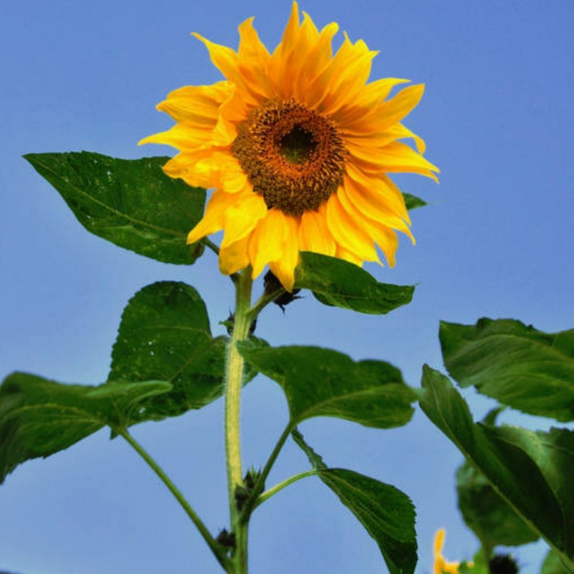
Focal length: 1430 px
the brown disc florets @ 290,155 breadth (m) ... 0.071
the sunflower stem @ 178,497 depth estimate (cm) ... 86.7
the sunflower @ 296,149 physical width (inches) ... 8.2
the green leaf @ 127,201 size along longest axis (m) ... 0.134
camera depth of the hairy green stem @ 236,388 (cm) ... 92.3
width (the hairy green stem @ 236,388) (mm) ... 10
